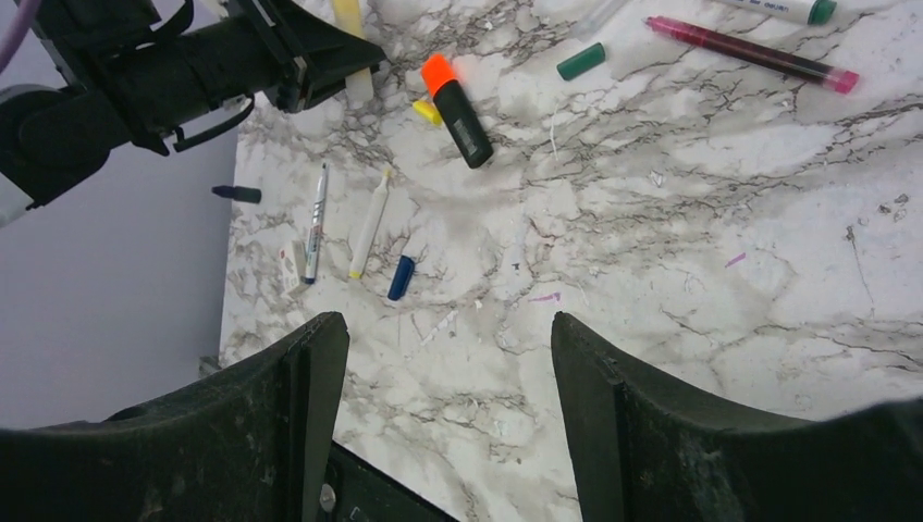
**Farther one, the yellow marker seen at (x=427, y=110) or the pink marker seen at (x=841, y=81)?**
the yellow marker

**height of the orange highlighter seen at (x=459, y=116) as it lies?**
0.017 metres

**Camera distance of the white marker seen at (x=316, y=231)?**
0.519 metres

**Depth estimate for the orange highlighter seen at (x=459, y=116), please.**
0.373 metres

